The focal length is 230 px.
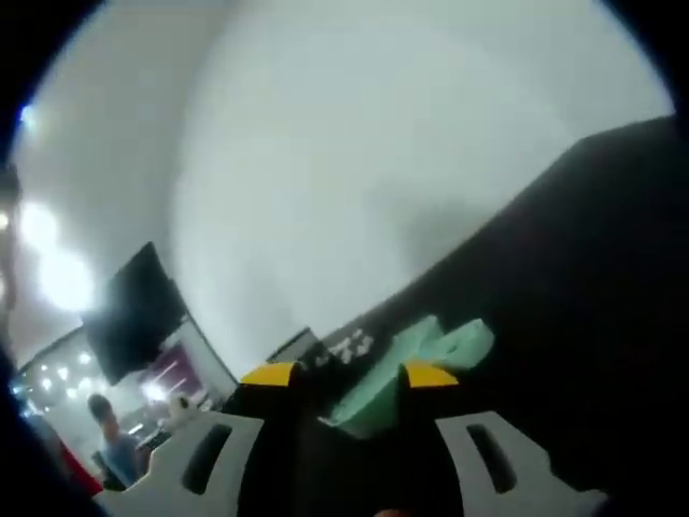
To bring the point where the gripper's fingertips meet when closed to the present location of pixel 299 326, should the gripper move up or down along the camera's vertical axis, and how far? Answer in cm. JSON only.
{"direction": "down", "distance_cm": 24.2}

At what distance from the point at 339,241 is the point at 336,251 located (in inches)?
1.47

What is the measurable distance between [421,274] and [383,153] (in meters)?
0.339

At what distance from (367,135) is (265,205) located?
478 millimetres

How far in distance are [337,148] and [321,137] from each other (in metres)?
0.067

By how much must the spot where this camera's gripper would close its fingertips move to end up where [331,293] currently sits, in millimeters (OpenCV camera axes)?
(-71, 58, 683)

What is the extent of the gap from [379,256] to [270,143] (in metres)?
0.544

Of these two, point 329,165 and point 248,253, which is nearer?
point 329,165

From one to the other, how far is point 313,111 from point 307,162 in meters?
0.165

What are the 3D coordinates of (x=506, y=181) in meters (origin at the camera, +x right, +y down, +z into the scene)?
(0.365, -0.185, 0.406)

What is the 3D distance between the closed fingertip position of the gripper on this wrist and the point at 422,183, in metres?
0.490

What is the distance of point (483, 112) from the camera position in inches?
14.38

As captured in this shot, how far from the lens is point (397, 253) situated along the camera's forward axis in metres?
0.622

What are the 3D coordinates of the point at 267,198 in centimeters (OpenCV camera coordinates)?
(-30.0, -23.7, 79.5)

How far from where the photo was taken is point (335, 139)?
580 millimetres

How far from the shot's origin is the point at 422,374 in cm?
9.3

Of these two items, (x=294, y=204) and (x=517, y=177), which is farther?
(x=294, y=204)

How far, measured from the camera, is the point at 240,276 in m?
1.094

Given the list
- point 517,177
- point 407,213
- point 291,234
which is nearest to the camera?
point 517,177

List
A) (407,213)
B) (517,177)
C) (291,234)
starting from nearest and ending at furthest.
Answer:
(517,177) → (407,213) → (291,234)

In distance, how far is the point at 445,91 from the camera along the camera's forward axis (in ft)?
1.268

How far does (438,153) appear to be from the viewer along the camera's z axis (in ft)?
1.521

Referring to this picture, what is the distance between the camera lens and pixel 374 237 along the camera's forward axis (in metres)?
0.640

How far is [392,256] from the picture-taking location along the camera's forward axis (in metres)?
0.634

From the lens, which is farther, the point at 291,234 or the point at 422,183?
the point at 291,234

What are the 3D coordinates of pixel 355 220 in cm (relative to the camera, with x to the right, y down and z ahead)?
(2.4, -12.0, 64.8)

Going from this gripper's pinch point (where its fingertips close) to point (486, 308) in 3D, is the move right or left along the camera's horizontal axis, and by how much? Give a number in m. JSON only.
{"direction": "right", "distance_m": 0.120}
